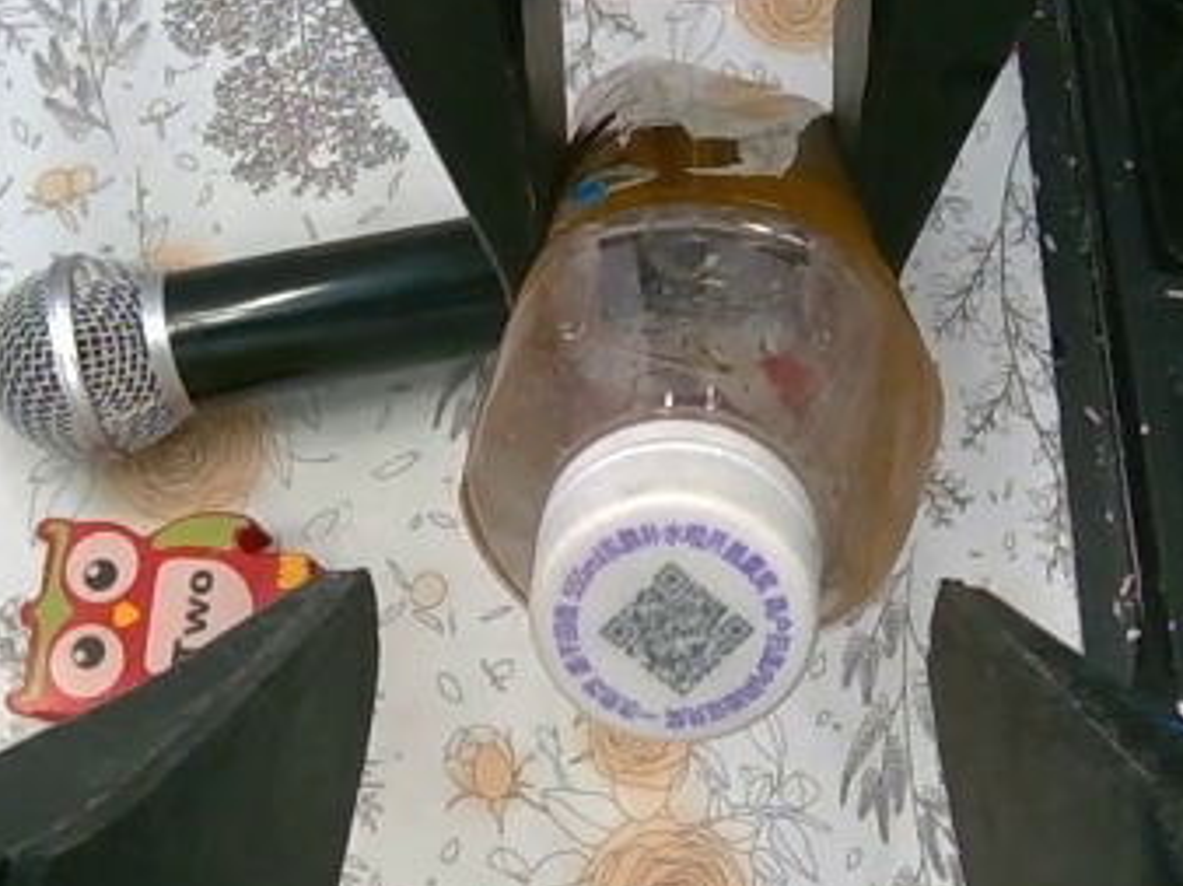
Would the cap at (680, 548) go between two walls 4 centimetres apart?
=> Yes.
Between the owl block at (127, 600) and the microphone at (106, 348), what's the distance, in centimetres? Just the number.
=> 6.1
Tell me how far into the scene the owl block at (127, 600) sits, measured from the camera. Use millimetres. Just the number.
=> 332
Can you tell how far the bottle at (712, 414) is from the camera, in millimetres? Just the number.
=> 154
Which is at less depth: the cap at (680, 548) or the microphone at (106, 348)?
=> cap
